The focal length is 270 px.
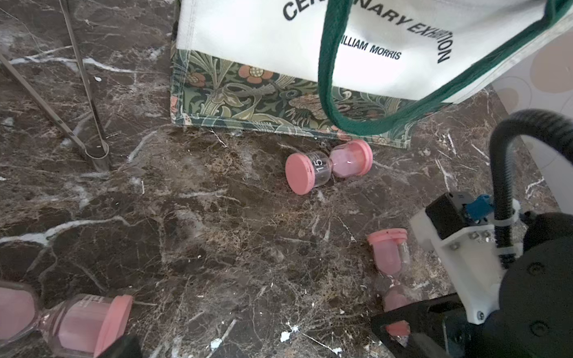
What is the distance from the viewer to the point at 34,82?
245 millimetres

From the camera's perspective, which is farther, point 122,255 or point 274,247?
point 274,247

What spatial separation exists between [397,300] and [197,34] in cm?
32.0

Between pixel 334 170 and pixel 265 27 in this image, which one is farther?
pixel 334 170

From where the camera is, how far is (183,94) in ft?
0.926

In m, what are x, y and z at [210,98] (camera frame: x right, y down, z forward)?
(-0.081, -0.078, 0.289)

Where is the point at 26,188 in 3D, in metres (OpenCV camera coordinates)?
(-0.211, 0.008, 0.210)

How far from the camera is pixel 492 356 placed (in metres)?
0.185

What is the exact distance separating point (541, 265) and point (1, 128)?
377mm

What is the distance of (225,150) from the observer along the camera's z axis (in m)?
0.300

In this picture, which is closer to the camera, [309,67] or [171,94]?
[309,67]

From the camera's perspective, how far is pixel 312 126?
0.362m

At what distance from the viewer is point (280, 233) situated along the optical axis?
0.941 ft

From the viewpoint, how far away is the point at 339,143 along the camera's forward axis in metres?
0.378

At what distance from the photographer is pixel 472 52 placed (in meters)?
0.290

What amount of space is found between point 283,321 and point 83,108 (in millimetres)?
267

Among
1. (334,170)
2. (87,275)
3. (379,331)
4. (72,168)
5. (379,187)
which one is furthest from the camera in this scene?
(379,187)

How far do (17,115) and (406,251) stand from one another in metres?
0.421

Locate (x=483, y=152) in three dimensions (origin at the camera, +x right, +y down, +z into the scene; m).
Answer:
(0.352, -0.043, 0.516)

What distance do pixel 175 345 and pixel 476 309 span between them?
0.748 ft

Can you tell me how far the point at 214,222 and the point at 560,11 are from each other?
0.305 m

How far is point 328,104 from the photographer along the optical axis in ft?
0.770

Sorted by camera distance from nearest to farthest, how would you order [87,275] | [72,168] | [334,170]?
[87,275]
[72,168]
[334,170]
